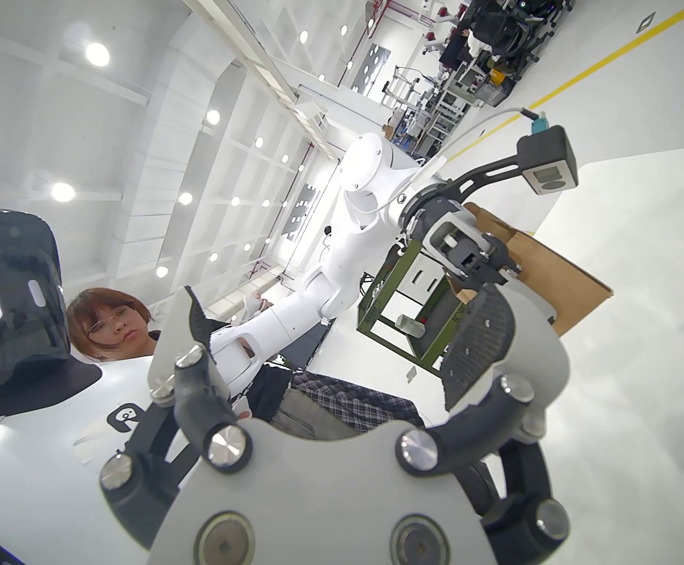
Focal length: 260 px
In this picture, how far from the camera is the surface at (160, 31)? I need it in m. Answer: about 3.05 m
Camera-wise, the surface at (154, 241) or the surface at (402, 212), which is closer? Answer: the surface at (402, 212)
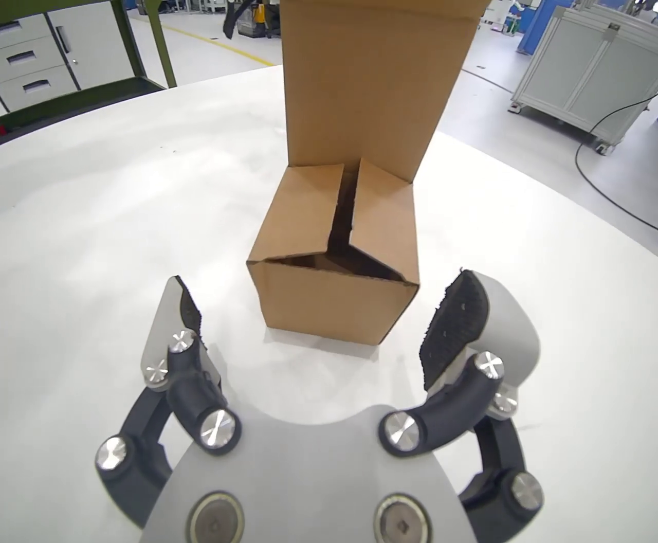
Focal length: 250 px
In this picture, how far from the camera is the surface at (579, 179)? I need it in m. Answer: about 1.55 m
Camera-wise, the surface at (270, 340) or the surface at (475, 521), which is closer? Answer: the surface at (475, 521)
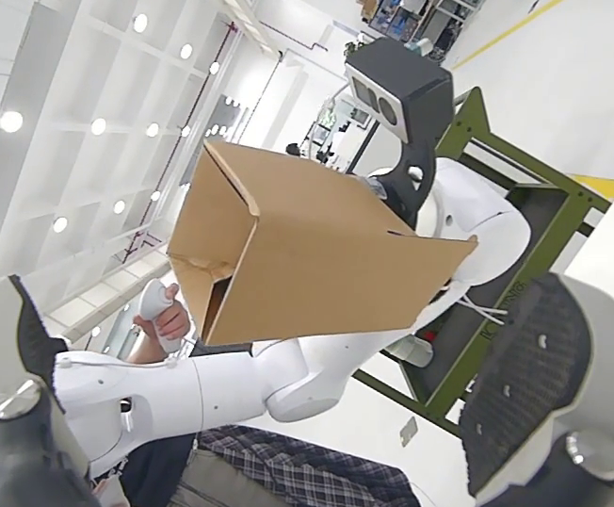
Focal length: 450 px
In this picture, how far from the camera is the surface at (459, 187)? I need it in m. Answer: about 0.38 m
Camera-wise, the surface at (454, 37) or the surface at (526, 1), which is closer? Answer: the surface at (526, 1)
